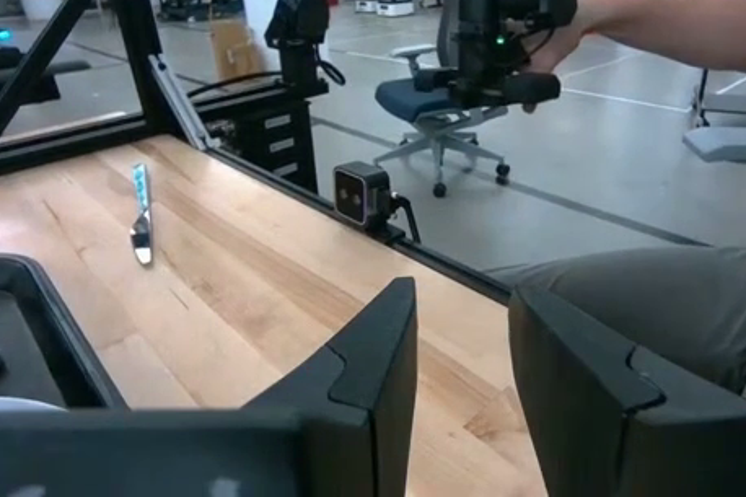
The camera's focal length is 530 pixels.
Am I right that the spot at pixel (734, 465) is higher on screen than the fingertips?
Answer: no
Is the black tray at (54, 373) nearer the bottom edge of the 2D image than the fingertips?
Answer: yes
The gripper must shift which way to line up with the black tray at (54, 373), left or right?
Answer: left
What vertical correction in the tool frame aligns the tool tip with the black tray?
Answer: 5.6 inches down
